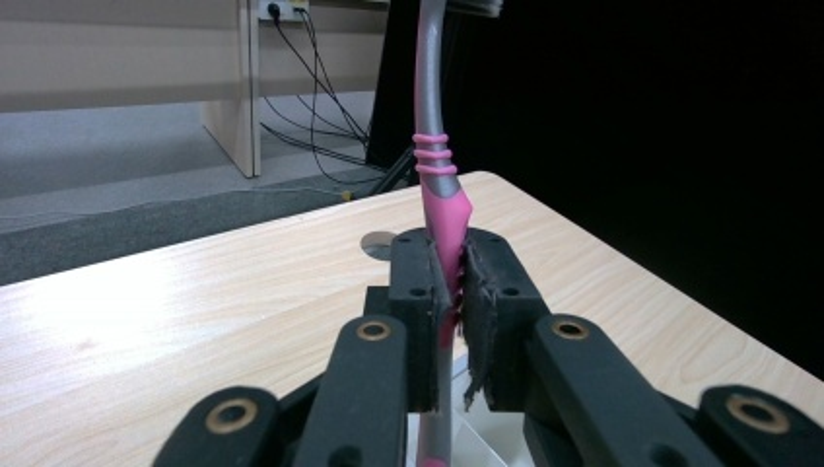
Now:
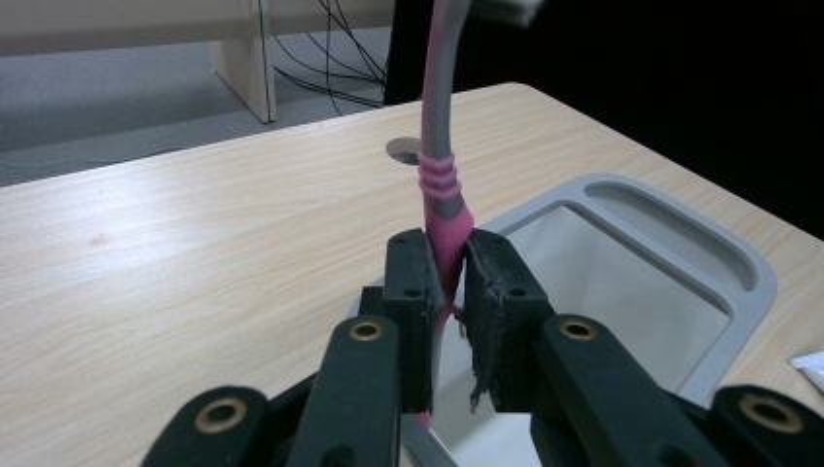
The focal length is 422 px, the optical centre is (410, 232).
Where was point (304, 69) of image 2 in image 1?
[289, 125]
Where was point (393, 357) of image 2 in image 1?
on the gripper
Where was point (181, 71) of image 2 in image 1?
[169, 123]
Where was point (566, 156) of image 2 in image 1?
[526, 249]
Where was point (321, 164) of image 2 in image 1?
[300, 260]
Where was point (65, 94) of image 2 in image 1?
[50, 144]
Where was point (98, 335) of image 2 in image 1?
[81, 448]
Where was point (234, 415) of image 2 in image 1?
on the gripper
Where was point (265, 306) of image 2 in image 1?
hidden
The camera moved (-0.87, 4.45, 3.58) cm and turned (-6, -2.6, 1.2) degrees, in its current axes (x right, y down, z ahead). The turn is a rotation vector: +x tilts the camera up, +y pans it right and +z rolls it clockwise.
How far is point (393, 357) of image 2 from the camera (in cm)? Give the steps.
Match in image 1: it moves with the camera, so can't triangulate
Depth ≈ 6.4 cm
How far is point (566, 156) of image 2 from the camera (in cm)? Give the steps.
Match in image 1: (526, 249)
Lens distortion: small
Corrected for the turn = (526, 249) rotated by (6, 2.6, -1.2) degrees = (547, 202)
Shift in y = 202 - 156 = 46 px
Pixels from centre = 202 - 232 = -30 px
Depth = (focal length · move down - pixels from centre · move ahead) / shift = (422 · 4.45 - (-30) · 3.58) / 46 = (1877.9 - (-107.4)) / 46 = 1985.3 / 46 = 43.2 cm
